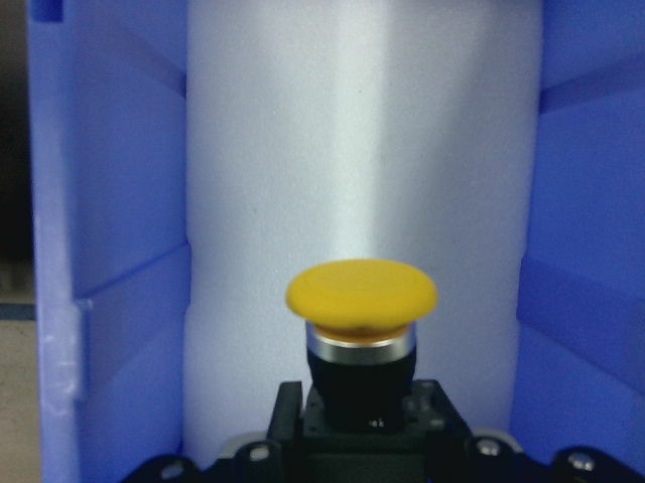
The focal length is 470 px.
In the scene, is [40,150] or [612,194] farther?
[612,194]

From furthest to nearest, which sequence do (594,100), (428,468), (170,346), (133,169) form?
1. (170,346)
2. (594,100)
3. (133,169)
4. (428,468)

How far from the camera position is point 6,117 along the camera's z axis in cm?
25.7

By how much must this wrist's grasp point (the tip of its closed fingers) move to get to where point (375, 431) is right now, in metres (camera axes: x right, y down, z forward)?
(0.001, -0.008, -0.038)

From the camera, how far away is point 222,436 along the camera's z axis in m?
0.25

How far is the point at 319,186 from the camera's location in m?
0.24

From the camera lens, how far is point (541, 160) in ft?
0.75

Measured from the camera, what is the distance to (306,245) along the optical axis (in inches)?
9.45

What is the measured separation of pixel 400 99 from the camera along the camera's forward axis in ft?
0.76

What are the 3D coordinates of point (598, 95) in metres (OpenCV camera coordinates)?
(0.110, -0.059, 0.188)

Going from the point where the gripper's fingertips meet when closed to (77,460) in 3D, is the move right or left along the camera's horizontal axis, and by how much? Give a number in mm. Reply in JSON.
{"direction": "left", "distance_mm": 84}

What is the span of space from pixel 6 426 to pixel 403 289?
0.28 m

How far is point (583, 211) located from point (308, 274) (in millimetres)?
131

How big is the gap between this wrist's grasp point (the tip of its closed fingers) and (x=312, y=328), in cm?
5.1

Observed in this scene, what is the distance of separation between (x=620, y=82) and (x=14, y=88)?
11.53 inches

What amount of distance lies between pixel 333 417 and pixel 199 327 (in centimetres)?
13.6

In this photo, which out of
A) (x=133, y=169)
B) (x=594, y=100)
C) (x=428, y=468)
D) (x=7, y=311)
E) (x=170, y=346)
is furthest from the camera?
(x=7, y=311)

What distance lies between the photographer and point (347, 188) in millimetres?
237

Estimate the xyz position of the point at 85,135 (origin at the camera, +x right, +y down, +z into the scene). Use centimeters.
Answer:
(-6.7, -3.0, 13.1)

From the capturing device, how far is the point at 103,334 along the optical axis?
0.14 m

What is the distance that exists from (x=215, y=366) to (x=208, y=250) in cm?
6.2

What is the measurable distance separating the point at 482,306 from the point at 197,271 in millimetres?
149

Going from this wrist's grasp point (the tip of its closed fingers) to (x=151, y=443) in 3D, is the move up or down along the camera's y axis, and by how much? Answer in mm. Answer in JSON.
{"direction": "down", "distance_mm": 29}

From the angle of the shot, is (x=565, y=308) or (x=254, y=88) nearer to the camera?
(x=565, y=308)

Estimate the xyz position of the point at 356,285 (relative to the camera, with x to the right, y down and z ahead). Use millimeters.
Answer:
(9, 12, 129)

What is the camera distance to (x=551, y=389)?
0.22m

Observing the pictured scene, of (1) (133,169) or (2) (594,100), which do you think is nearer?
(1) (133,169)
